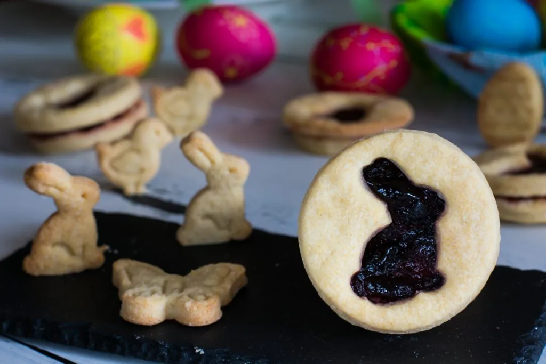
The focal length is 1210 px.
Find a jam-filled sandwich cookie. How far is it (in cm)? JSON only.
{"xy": [400, 231], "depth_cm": 42.4}
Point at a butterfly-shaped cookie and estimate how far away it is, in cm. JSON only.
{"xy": [176, 292], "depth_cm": 44.0}
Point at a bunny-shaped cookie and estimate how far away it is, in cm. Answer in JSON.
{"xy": [215, 196], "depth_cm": 49.3}
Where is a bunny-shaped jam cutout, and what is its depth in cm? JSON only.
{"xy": [401, 238], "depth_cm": 42.5}
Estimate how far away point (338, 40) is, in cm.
63.8
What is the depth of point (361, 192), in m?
0.422
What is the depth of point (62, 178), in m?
0.458
